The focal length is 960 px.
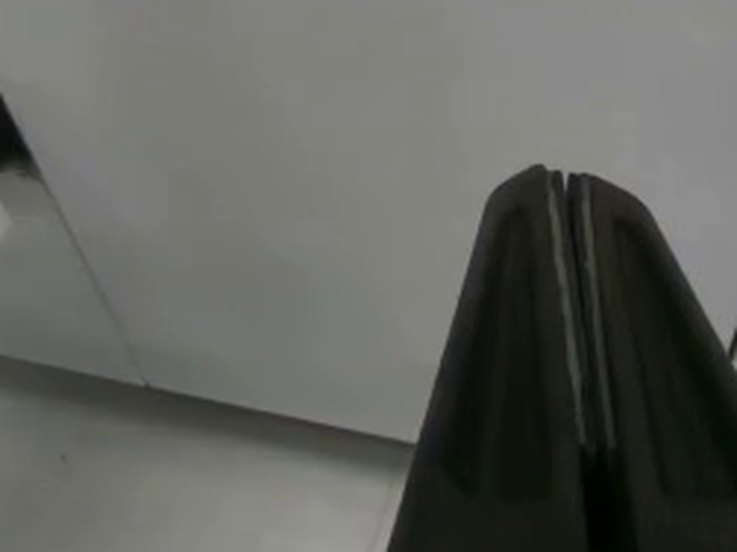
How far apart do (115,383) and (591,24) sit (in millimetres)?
579

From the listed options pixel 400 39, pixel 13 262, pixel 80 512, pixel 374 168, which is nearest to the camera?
pixel 400 39

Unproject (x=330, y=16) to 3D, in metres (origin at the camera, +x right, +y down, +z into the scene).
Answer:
(-0.016, -0.111, 0.413)

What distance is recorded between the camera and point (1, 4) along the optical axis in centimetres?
46.3

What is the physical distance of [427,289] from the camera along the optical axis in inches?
21.67

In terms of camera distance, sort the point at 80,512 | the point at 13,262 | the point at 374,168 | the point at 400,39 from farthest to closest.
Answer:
the point at 80,512, the point at 13,262, the point at 374,168, the point at 400,39

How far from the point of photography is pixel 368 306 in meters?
0.579

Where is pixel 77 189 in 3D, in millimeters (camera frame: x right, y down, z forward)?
(-160, -49, 561)

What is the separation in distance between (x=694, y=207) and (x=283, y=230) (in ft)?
0.735

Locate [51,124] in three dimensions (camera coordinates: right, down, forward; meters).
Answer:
(-0.163, -0.079, 0.522)

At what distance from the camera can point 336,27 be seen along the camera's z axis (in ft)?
1.371

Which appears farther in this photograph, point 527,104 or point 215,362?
point 215,362

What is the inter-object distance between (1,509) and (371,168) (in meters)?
0.466

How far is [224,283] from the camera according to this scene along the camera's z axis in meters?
0.598

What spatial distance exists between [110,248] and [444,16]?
29.0 centimetres

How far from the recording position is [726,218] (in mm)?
443

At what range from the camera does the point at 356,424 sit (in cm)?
70.5

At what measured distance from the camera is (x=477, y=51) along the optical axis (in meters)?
0.407

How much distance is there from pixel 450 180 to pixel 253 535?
38.6cm

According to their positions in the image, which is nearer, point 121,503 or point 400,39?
point 400,39

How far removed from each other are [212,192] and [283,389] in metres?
0.200

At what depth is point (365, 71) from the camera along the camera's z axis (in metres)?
0.433
